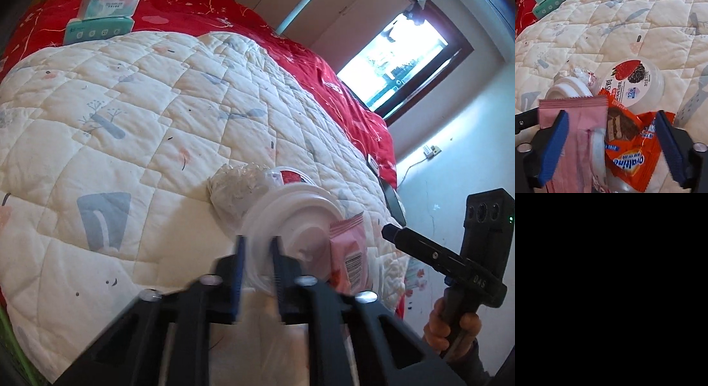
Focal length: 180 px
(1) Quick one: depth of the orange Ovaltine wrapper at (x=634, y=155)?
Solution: 159 mm
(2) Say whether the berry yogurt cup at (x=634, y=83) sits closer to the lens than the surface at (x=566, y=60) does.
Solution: yep
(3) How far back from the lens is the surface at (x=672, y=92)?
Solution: 196 mm
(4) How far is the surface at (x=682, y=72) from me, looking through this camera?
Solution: 203 mm
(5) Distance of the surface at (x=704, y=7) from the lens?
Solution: 237 mm
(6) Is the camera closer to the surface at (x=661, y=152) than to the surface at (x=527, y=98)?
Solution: yep
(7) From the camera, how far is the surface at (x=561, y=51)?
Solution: 350 mm
